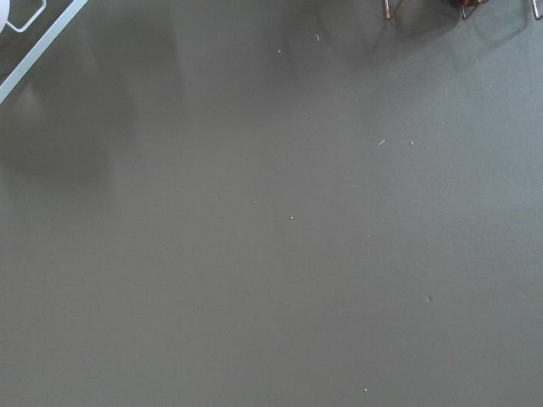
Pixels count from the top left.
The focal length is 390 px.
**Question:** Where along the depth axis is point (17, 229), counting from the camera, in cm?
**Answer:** roughly 38.6 centimetres

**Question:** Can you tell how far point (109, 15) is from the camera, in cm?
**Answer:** roughly 42.6 centimetres

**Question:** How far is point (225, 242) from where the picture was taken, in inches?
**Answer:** roughly 15.6 inches

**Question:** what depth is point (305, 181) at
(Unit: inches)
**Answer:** roughly 16.2 inches

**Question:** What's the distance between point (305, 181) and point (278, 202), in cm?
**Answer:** roughly 3.6 centimetres

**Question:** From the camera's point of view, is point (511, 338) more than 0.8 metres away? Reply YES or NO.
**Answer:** NO

